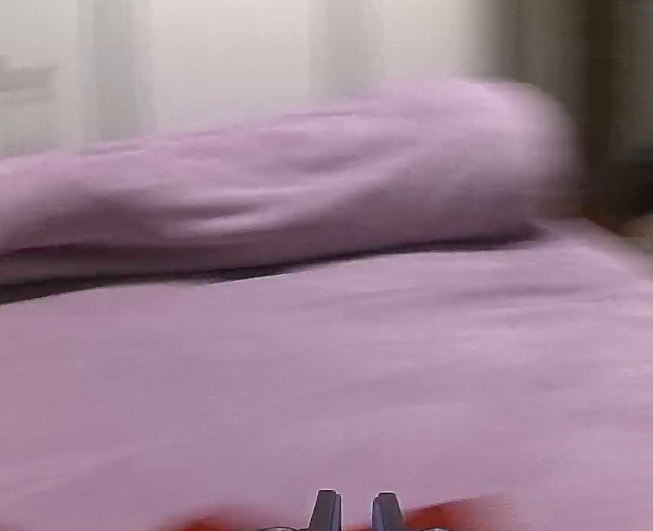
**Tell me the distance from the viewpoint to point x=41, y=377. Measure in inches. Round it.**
17 in.

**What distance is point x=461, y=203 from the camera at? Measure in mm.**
663 mm.

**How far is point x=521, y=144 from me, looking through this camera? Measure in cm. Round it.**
67 cm.

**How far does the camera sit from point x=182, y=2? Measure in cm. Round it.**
177 cm.

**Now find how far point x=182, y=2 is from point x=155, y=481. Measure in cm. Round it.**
185 cm.

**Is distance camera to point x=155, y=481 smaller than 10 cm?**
No.

